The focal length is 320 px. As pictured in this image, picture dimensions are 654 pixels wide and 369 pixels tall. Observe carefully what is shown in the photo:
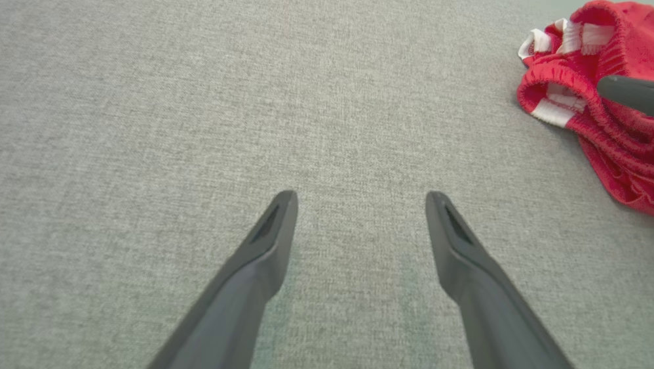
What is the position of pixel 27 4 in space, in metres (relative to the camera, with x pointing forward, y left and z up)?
(0.181, 0.168, 0.101)

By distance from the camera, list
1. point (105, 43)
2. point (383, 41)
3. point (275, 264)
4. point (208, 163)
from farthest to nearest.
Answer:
point (383, 41) > point (105, 43) > point (208, 163) > point (275, 264)

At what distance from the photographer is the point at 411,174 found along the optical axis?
14.9cm

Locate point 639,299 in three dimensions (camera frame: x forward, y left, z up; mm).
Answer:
(131, -144, -53)

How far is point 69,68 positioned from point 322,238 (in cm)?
14.5

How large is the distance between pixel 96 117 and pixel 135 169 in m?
0.034

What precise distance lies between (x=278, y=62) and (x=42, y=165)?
114 millimetres

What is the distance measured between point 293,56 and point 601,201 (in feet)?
0.610

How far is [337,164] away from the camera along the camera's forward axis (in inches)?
5.77

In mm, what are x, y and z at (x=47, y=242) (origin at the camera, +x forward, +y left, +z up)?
(113, 96, -20)

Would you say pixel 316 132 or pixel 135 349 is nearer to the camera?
pixel 135 349

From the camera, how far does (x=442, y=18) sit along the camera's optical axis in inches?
9.49

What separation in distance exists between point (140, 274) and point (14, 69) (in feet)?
0.401

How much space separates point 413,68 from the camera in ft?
0.636

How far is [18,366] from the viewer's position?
9.5cm

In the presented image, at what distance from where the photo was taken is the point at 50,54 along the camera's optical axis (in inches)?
6.28

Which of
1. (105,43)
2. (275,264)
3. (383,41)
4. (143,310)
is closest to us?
(275,264)

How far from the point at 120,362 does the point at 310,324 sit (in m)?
0.059

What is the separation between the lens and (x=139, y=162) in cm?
13.4

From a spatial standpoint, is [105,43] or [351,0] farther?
[351,0]

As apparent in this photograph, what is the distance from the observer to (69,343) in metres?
0.100

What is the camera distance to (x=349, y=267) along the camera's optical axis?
0.124 metres

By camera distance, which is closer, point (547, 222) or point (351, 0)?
point (547, 222)
